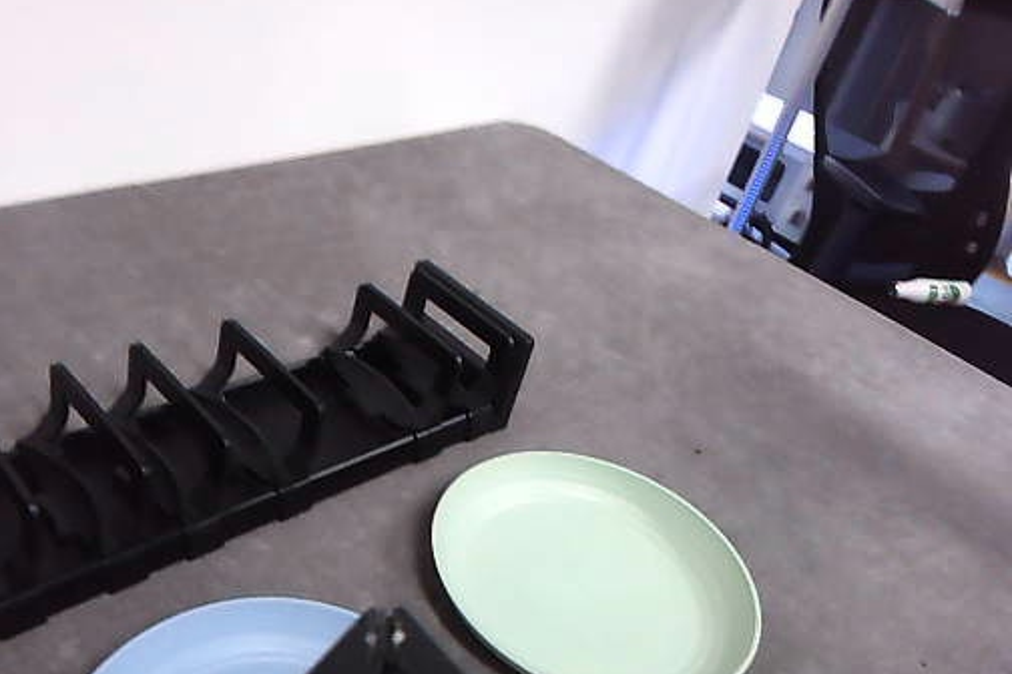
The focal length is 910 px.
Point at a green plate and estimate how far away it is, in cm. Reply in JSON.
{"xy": [581, 566], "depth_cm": 57.6}
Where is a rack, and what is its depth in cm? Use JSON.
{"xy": [11, 536], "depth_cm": 48.6}
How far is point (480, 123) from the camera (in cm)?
114.1
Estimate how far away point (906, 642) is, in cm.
58.1
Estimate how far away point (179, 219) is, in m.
0.82
